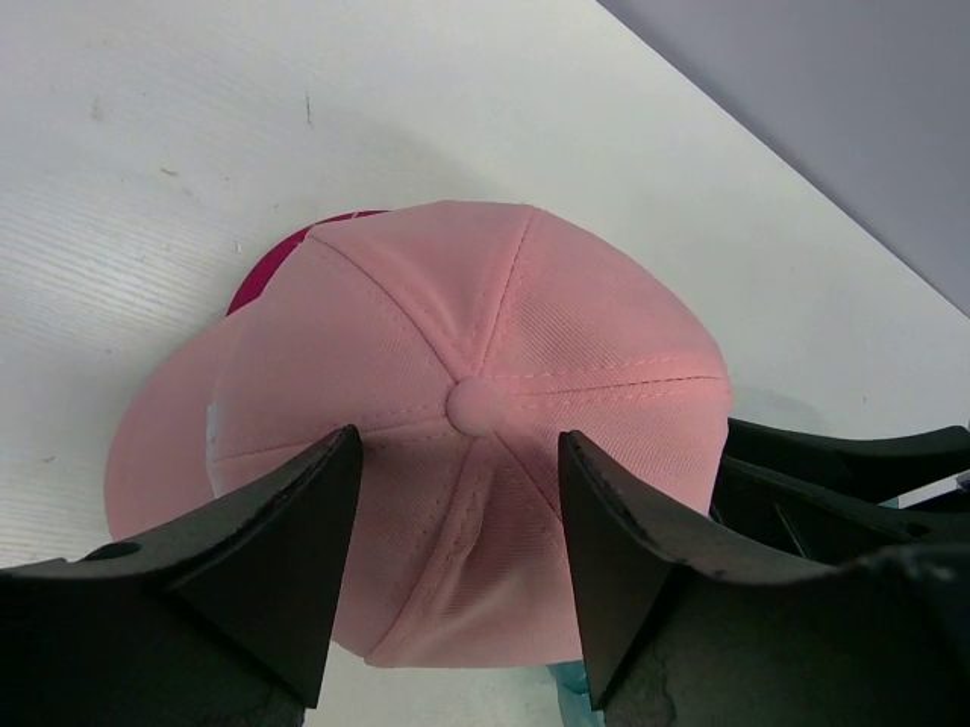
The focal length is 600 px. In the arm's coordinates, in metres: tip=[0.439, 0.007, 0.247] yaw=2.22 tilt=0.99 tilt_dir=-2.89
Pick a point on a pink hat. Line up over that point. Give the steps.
Pink hat: pixel (472, 365)
Spot straight below the gripper: (460, 438)
Error right in the picture ≈ 0.005 m
Error up in the picture ≈ 0.018 m
Picture right, in the arm's axes = (cos(yaw), sin(yaw)) = (cos(2.22), sin(2.22)) = (-0.605, 0.797)
Picture up, in the arm's axes = (-sin(yaw), cos(yaw)) = (-0.797, -0.605)
Move = error right × picture right + error up × picture up = 0.005 × (-0.605, 0.797) + 0.018 × (-0.797, -0.605) = (-0.017, -0.007) m
New position = tip + move = (0.439, 0.007) + (-0.017, -0.007) = (0.422, 0.000) m
Length of the move = √((-0.017)² + (-0.007)²) = 0.018 m
Lined up to begin with (within 0.02 m)? 0.018 < 0.02, so yes
